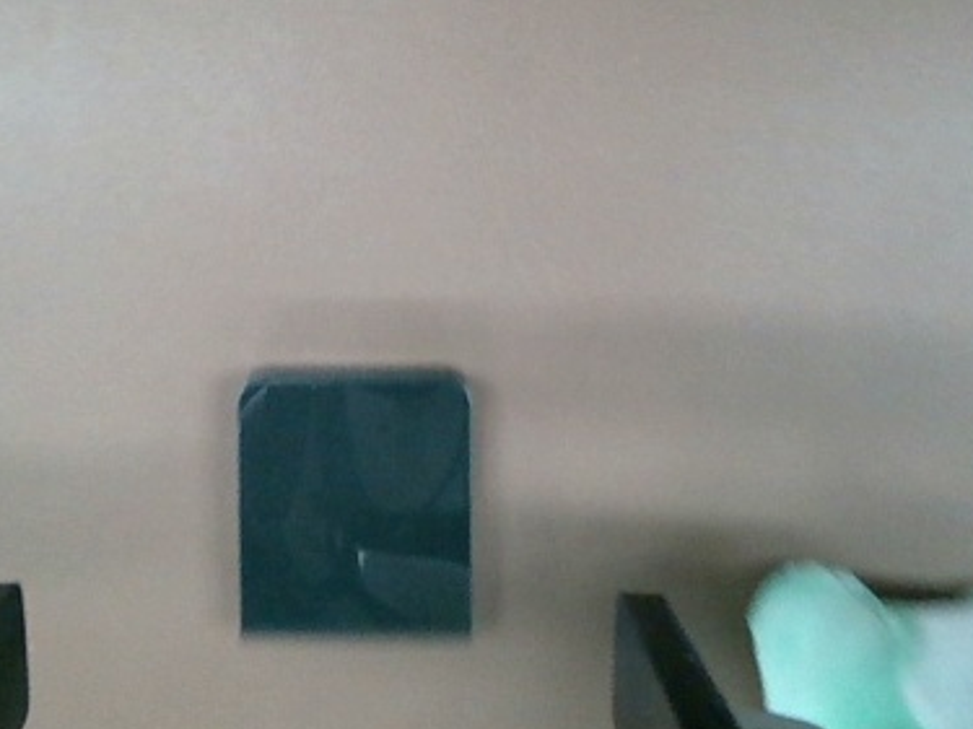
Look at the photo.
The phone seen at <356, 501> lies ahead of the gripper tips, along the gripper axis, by 15.5 cm.
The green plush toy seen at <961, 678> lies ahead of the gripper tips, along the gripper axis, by 7.4 cm.
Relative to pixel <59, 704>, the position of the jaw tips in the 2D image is higher.
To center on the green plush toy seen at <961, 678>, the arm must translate right.
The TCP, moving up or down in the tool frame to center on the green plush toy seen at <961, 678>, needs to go 5.5 cm down.
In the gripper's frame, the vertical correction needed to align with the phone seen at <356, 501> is 3.9 cm down.
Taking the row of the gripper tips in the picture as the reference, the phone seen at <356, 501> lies above it.
